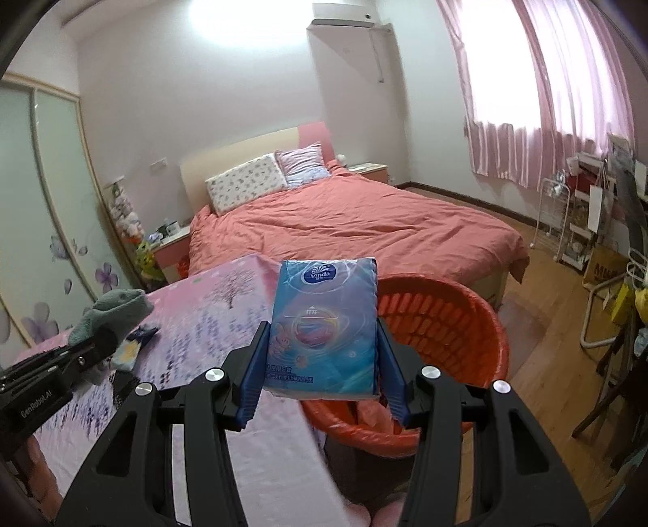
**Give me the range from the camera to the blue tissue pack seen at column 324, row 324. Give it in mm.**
109 mm

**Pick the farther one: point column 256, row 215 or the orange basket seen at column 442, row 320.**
Point column 256, row 215

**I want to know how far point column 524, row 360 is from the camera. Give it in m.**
0.799 m

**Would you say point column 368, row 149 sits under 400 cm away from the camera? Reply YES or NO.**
YES

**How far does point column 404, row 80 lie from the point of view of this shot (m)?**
2.281 m

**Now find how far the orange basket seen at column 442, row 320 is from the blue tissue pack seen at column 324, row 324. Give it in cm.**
33.7 cm

